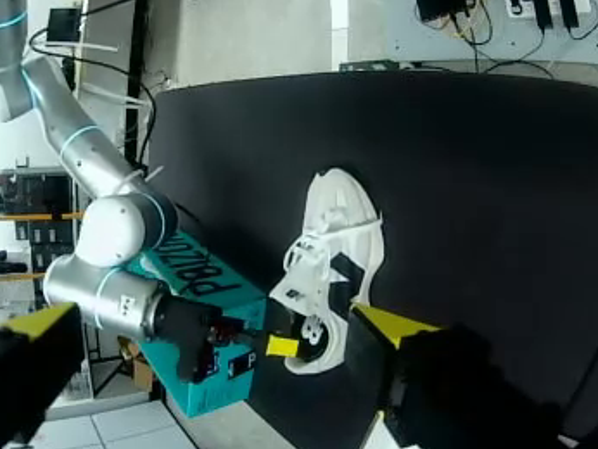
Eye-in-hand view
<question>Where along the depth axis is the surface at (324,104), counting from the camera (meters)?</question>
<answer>Approx. 0.546 m.</answer>
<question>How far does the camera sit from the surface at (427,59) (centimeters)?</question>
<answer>Approx. 105.6 cm.</answer>
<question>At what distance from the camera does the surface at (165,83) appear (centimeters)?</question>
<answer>Approx. 267.7 cm.</answer>
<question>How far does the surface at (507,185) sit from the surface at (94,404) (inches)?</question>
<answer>Approx. 147.8 in.</answer>
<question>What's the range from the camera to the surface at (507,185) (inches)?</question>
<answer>Approx. 14.3 in.</answer>
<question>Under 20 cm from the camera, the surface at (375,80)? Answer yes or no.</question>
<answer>No.</answer>
